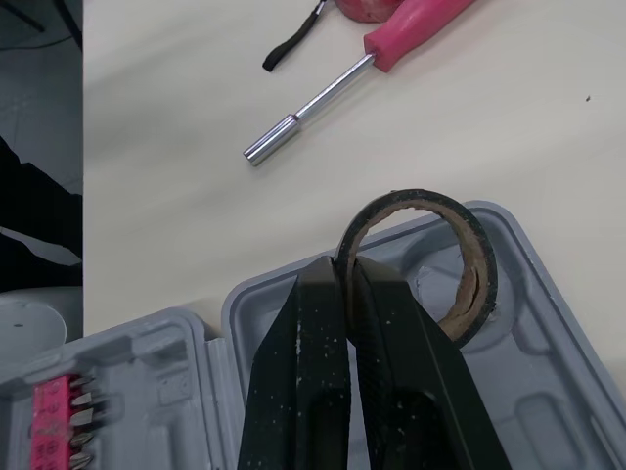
A string stretched from the spot at pixel 478,263 to the tape roll seen at 469,284 would measure 0.6 centimeters.
As far as I can tell, the tape roll seen at 469,284 is 9.0 centimeters from the camera.
The spot at pixel 446,133 is at a depth of 18.2 centimeters.
Between the spot at pixel 309,329 and the spot at pixel 262,170, the one more in the foreground is the spot at pixel 309,329.
In terms of distance to the camera, between the spot at pixel 570,453 and the spot at pixel 172,234 the larger belongs to the spot at pixel 172,234.
